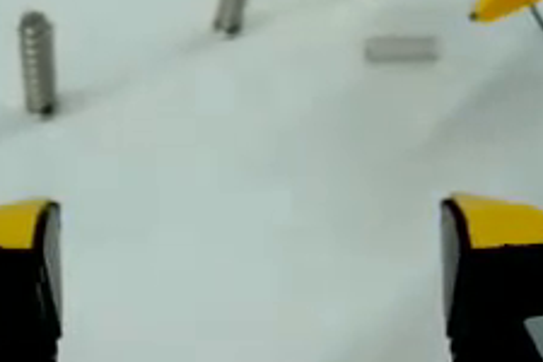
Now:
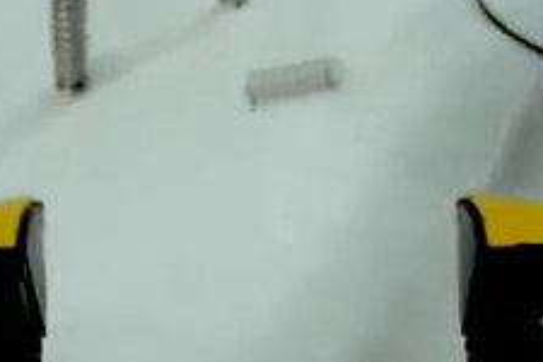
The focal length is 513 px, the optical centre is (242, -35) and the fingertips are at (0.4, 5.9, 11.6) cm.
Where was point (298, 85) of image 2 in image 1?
[406, 56]
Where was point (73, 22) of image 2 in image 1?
out of view
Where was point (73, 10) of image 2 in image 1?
out of view
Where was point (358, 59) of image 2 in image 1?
[452, 44]
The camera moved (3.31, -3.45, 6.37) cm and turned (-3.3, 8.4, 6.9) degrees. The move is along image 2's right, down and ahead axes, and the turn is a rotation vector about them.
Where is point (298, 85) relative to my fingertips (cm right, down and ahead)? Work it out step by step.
In image 1: (406, 56)
Lens distortion: small
Without the rotation = (406, 56) rotated by (3.3, -8.4, -6.9) degrees = (333, 8)
Disparity in y = 8 − 85 = -77 px
Pixels from centre = 8 − (-35) = 43 px
Depth = (focal length × move down − pixels from centre × move ahead) / disparity = (513 × (-3.45) − 43 × 6.37) / (-77) = (-1769.85 − 273.91) / (-77) = -2043.76 / (-77) = 26.5 cm
Right of the camera = (x − centre x) × depth / focal length = (298 − 242) × 26.5 / 513 = 2.9 cm
Down from the camera = (y − centre y) × depth / focal length = (85 − (-35)) × 26.5 / 513 = 6.2 cm
Offset = (right, down, depth) − fingertips = (2.9, 6.2, 26.5) − (0.4, 5.9, 11.6) = (2.5, 0.3, 14.9) cm
Between the fingers? no
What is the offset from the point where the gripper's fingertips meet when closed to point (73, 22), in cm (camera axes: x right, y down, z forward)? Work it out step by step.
In image 1: out of view, so can't triangulate
Depth by eye ≈ 20.9 cm
Right of the camera ≈ -7.2 cm
Down from the camera ≈ 2.4 cm
Offset = (right, down, depth) − fingertips = (-7.2, 2.4, 20.9) − (0.4, 5.9, 11.6) = (-7.6, -3.5, 9.3) cm
Between the fingers? no
